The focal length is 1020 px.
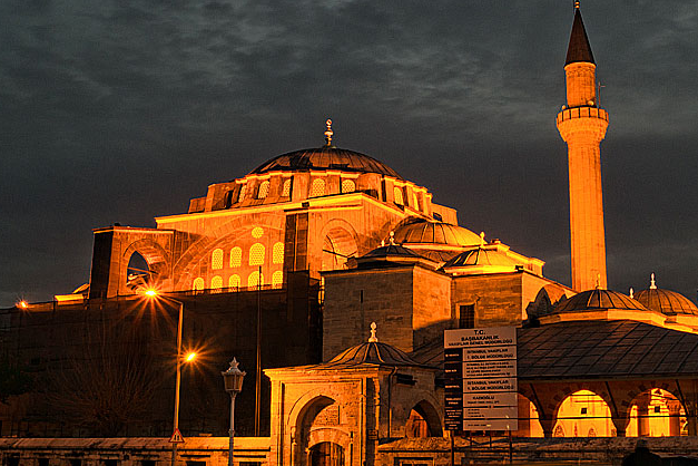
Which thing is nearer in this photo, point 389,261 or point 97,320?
point 389,261

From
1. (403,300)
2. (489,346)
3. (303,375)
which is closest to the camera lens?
(489,346)

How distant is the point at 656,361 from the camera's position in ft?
123

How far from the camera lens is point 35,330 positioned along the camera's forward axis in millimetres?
59855

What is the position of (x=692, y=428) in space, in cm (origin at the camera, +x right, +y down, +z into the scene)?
(1276, 728, 3870)

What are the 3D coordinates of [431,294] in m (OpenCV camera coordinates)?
(3.85, 2.91, 48.24)

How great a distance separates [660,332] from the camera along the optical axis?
134ft

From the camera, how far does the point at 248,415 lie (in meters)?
51.1

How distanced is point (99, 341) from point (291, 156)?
909 inches

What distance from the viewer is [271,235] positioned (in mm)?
65974

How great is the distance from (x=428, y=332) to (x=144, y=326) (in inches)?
695

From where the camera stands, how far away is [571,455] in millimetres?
26892

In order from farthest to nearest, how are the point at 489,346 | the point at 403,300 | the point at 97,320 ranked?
the point at 97,320, the point at 403,300, the point at 489,346

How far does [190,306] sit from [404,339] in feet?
48.3

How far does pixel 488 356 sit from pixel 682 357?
14.4m

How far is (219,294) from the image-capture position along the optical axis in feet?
182

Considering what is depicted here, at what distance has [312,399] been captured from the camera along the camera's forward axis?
110 feet

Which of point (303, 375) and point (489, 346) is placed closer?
point (489, 346)

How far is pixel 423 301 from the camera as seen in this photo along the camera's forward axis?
47516 millimetres

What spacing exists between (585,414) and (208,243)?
98.6 feet

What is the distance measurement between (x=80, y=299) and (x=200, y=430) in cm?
1570

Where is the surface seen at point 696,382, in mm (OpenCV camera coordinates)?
(13144, 5700, 39569)

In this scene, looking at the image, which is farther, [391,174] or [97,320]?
[391,174]
